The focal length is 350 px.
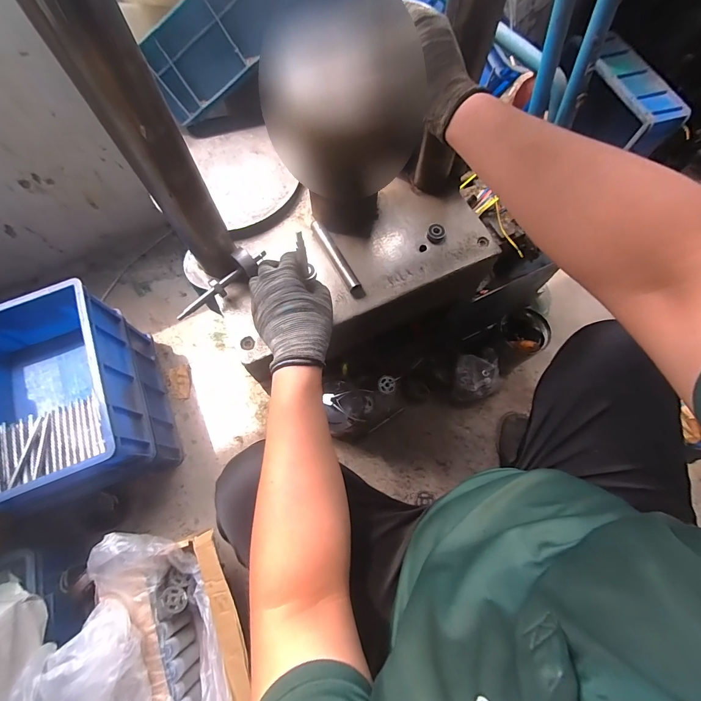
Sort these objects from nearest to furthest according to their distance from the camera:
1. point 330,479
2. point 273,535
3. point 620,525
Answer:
point 620,525
point 273,535
point 330,479

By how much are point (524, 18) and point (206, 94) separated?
43.93 inches

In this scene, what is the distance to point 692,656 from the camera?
17.8cm

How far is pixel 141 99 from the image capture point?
0.320 metres

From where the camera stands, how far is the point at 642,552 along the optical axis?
0.234 metres

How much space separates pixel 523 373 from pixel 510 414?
0.453ft

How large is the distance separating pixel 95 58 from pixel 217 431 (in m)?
0.779

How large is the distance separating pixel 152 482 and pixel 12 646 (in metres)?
0.319

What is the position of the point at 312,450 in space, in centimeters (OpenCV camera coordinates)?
(-4.2, 11.1, 38.6)

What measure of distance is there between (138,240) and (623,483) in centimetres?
130.5

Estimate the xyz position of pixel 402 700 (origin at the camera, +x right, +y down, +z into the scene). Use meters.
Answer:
(0.034, 0.227, 0.226)

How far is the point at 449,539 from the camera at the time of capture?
375mm

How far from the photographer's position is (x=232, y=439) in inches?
35.46

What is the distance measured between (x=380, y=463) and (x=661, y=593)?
0.702m

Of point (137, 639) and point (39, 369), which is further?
point (39, 369)

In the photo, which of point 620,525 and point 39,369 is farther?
point 39,369

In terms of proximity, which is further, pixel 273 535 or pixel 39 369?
pixel 39 369

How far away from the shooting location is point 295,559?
0.331 meters

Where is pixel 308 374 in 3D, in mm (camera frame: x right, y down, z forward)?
(-48, 27, 397)

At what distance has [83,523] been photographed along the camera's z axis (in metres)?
0.768

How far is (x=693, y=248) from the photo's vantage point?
241 millimetres

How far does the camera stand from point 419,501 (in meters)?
0.847

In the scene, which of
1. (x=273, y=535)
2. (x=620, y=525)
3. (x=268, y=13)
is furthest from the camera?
(x=268, y=13)
